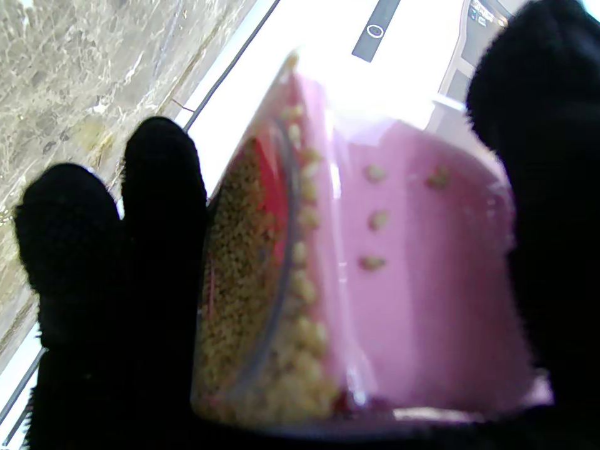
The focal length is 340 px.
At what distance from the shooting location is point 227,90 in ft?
1.817

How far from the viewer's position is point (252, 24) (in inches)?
23.78

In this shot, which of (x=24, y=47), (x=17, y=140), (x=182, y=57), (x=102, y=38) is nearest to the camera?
(x=24, y=47)

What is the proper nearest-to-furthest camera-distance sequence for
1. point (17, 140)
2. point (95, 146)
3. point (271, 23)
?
point (17, 140) < point (95, 146) < point (271, 23)

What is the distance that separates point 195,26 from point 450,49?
49.4cm

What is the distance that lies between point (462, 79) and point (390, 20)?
0.172m

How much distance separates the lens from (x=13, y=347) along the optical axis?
35.8 cm

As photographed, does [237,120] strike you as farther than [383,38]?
No

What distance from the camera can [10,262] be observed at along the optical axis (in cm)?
26.5

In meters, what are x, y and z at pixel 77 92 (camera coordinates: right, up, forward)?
(-0.159, 0.095, 0.232)

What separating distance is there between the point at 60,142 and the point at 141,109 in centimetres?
13.8

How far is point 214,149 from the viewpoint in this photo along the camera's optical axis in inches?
20.08

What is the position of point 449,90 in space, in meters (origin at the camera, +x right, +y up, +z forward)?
(0.261, 0.235, 0.618)

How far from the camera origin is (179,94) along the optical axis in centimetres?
47.6

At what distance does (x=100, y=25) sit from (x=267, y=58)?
1.328 ft

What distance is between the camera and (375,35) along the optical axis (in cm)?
62.5

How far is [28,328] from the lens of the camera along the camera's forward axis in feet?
1.219

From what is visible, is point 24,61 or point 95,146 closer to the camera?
point 24,61

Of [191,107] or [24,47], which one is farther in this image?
[191,107]

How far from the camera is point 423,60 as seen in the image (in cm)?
62.9

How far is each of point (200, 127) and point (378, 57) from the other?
0.336m

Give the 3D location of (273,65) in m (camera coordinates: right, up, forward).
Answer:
(-0.046, 0.273, 0.579)

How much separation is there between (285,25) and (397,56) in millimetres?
207
